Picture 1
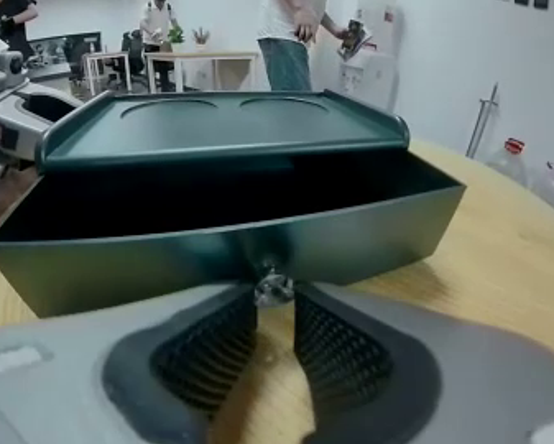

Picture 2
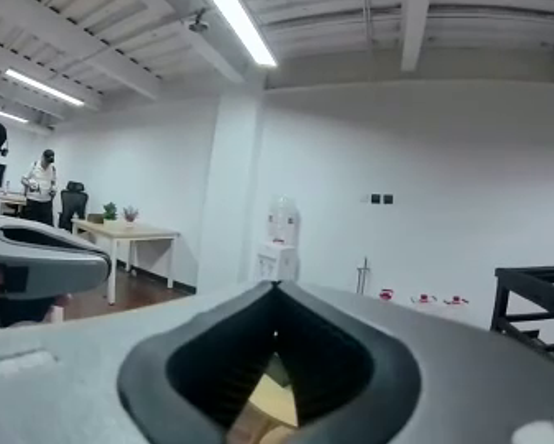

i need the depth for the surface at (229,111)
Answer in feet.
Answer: 8.0 ft
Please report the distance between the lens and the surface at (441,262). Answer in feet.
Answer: 6.5 ft
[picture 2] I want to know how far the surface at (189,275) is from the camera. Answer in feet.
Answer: 9.5 ft
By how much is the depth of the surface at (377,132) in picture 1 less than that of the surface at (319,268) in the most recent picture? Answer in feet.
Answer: 7.2 ft
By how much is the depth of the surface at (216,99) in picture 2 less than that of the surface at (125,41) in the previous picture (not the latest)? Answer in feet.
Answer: 3.9 ft
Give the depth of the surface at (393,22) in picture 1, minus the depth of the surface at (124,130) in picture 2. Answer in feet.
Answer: -7.3 ft
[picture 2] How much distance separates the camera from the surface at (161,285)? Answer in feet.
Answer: 9.7 ft
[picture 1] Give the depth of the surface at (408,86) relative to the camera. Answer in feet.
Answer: 4.5 ft
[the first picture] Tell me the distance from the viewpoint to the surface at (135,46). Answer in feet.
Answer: 11.6 ft
